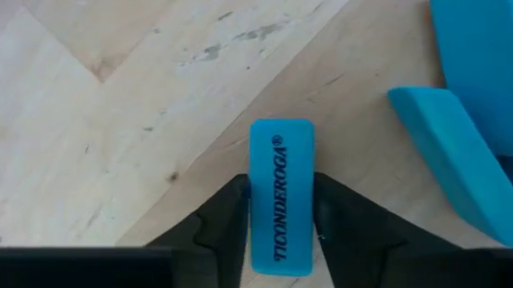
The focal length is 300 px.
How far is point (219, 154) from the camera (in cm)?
11.5
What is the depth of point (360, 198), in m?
0.082
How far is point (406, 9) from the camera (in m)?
0.100
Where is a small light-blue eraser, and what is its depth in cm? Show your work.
Pixel: (282, 194)
Opposite edges: (280, 275), (282, 119)
Apparent size = √((282 - 280)² + (275 - 119)²) = 156 px
Physical size ≈ 5.4 cm
Depth = focal length × physical size / apparent size = 300 × 5.4 / 156 = 10.4 cm
